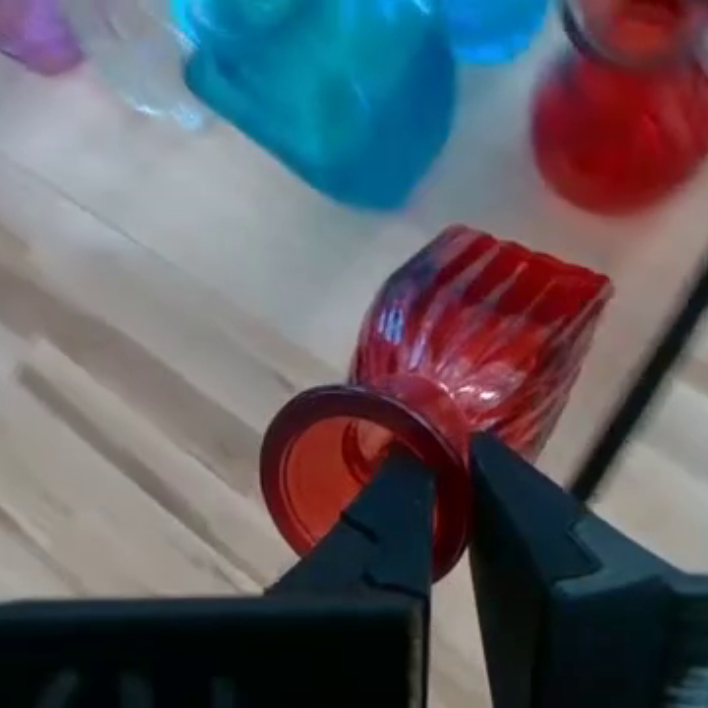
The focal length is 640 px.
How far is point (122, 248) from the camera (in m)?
0.50
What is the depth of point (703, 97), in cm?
21.1
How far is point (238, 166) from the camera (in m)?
0.31
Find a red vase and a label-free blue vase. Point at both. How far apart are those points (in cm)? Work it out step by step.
Red vase: at (630, 97), depth ≈ 20.1 cm
Label-free blue vase: at (323, 71), depth ≈ 18.4 cm
Gap across the image ≈ 9.5 cm
Depth gap = 20.1 - 18.4 = 1.7 cm
Distance = √(gap across the image² + depth gap²) = √(9.5² + 1.7²) = 9.7 cm
